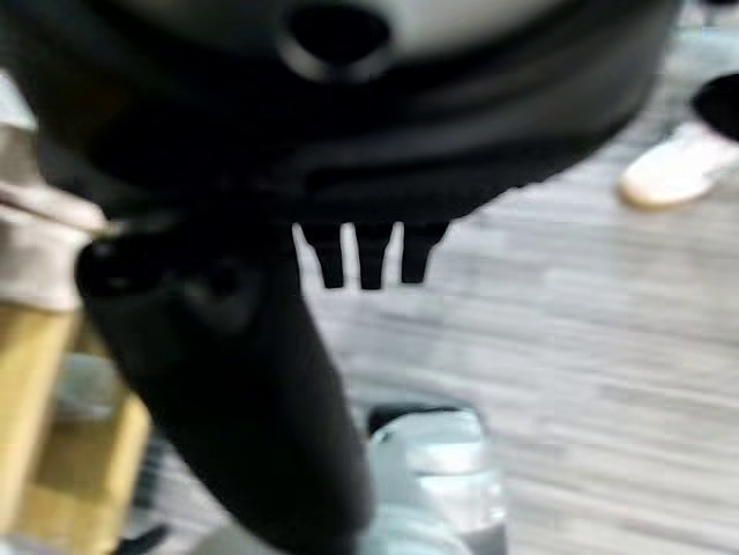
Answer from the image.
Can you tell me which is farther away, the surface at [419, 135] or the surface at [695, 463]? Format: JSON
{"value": "surface at [695, 463]"}
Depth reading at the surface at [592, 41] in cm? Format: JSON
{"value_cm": 4.2}
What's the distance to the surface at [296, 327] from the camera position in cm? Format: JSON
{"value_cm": 6.6}
